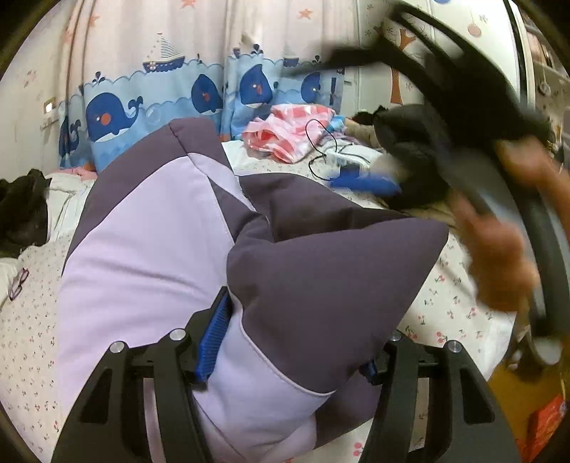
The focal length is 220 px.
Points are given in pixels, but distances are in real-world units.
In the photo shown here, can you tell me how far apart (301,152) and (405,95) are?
3.047 feet

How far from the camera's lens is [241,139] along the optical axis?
88.5 centimetres

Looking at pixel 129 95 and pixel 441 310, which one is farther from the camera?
pixel 129 95

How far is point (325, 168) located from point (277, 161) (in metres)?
0.17

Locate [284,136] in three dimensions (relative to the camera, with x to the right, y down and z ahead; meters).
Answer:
(-0.002, -0.373, 0.736)

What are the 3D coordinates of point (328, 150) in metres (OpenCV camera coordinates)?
(0.165, -0.336, 0.769)

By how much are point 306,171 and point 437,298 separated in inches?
21.42

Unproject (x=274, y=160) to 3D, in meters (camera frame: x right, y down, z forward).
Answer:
(-0.038, -0.284, 0.751)

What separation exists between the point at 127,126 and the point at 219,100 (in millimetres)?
482

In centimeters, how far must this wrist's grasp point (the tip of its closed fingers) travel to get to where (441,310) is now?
25.4

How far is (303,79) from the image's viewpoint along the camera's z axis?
95.1 centimetres

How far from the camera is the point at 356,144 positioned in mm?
793

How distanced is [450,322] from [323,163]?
65.2 cm

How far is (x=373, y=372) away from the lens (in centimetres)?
6.6

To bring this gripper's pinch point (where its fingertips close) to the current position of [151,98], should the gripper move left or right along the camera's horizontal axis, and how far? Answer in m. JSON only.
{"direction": "left", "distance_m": 0.587}

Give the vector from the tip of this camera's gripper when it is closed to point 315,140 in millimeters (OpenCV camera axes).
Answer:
(115, -409, 634)

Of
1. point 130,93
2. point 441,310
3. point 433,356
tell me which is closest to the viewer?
point 433,356

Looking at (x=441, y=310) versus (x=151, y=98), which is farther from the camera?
(x=151, y=98)

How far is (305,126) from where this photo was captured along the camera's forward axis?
787mm

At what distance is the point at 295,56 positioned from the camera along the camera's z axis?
0.83 metres

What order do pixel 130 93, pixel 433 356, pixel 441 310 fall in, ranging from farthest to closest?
pixel 130 93 > pixel 441 310 > pixel 433 356

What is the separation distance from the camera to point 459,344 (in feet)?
0.20

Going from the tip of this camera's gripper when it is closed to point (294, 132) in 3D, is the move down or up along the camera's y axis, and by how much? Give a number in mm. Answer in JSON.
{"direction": "up", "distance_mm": 442}

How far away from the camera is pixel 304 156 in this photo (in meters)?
0.74

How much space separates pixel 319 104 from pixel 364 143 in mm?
507

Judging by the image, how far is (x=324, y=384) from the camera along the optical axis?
0.07 metres
